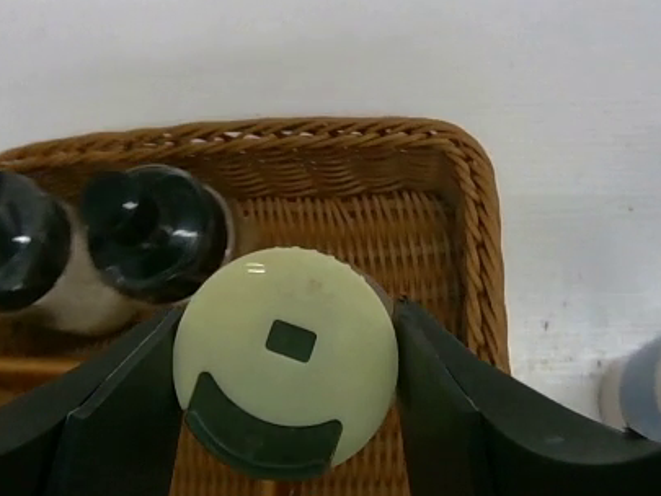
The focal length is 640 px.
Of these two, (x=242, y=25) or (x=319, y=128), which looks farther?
(x=242, y=25)

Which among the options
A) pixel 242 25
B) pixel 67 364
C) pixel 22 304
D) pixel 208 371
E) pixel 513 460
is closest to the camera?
pixel 513 460

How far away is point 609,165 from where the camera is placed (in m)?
0.36

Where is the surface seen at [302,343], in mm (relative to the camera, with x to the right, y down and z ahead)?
(-6, 19, 129)

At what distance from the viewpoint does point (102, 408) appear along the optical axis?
0.09 metres

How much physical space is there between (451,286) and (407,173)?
0.07 meters

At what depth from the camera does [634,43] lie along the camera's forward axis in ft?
1.25

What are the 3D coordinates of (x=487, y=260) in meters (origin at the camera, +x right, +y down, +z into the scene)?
(0.071, 0.005, 0.295)

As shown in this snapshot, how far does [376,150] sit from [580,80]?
14.1 centimetres

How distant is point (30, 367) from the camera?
31.6cm

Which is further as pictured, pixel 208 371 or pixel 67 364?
pixel 67 364

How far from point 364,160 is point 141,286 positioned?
0.14 meters

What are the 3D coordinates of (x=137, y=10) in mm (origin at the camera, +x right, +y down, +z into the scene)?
(-139, -171, 453)

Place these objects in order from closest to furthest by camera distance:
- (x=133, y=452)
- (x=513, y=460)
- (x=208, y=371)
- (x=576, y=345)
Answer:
1. (x=513, y=460)
2. (x=133, y=452)
3. (x=208, y=371)
4. (x=576, y=345)

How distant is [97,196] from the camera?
237 mm

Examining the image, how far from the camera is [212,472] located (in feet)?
1.11

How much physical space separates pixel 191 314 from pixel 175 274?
0.13 m

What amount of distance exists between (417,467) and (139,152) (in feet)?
0.88

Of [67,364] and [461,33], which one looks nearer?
[67,364]

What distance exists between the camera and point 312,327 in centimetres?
13.0

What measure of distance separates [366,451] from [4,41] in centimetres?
39.2

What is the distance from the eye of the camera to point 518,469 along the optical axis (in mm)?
63

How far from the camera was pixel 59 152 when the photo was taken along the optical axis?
354mm
